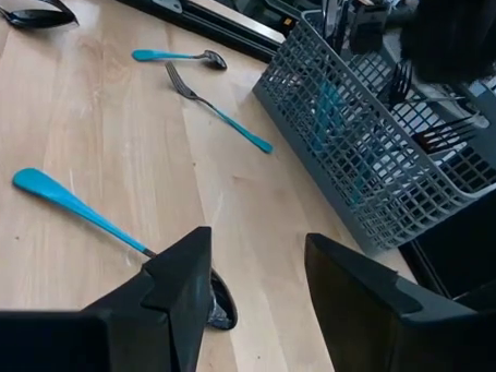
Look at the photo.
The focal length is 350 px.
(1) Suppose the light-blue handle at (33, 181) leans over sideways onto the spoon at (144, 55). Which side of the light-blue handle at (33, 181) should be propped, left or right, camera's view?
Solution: Right.
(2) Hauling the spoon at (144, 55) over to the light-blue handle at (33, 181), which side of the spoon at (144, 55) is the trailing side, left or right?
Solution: Right.
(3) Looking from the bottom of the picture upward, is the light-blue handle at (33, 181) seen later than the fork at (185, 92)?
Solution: No.
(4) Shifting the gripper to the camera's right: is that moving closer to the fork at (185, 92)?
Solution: No.
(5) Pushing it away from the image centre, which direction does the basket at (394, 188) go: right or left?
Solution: Right.
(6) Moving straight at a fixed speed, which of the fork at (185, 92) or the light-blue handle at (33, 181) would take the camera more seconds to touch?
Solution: The fork.
